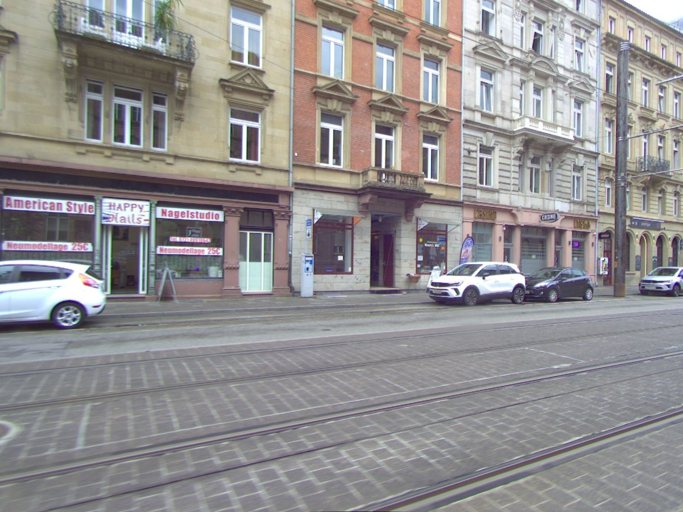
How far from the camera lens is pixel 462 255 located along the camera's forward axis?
20.4m

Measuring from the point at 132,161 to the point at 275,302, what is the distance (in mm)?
6567

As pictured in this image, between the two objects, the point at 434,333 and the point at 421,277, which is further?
the point at 421,277

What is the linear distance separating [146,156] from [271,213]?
15.3ft

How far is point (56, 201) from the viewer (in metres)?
13.4

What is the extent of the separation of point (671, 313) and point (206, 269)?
49.0 ft

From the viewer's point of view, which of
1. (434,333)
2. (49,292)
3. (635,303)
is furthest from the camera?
(635,303)

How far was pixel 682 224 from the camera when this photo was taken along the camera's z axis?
104 ft

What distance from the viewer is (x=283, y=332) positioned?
872 cm

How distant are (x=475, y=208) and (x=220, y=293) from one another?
1331 centimetres

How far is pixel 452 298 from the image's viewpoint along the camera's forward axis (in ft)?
48.8

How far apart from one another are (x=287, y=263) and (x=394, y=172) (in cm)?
595

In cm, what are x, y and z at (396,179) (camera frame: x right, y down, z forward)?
(239, -318, 1805)

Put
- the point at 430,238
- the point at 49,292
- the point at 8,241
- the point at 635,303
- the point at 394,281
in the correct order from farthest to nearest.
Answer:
1. the point at 430,238
2. the point at 394,281
3. the point at 635,303
4. the point at 8,241
5. the point at 49,292

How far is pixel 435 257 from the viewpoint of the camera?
21.2m

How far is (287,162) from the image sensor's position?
16.9 meters

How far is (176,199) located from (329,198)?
585 cm

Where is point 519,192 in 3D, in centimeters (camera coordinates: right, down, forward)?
(992, -342, 2298)

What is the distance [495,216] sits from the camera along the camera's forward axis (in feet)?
72.5

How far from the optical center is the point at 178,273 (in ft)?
50.2

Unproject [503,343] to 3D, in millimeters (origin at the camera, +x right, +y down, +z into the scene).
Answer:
(2807, 1448, 7108)

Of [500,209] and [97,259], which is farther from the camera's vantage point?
[500,209]

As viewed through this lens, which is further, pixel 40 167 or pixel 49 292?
pixel 40 167
